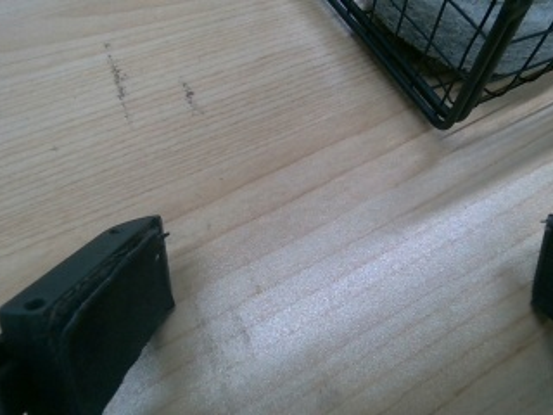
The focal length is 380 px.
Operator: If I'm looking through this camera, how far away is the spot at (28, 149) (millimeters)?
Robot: I'd estimate 125 mm.
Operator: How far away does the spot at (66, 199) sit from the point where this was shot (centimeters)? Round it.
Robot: Close to 12 cm.
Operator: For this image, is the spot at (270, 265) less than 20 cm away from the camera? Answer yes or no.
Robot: Yes
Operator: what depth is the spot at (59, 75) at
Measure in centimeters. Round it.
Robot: The camera is 14 cm from the spot at (59, 75).
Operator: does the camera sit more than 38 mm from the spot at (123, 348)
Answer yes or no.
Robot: Yes
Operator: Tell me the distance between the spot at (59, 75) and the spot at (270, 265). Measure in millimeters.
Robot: roughly 104 mm
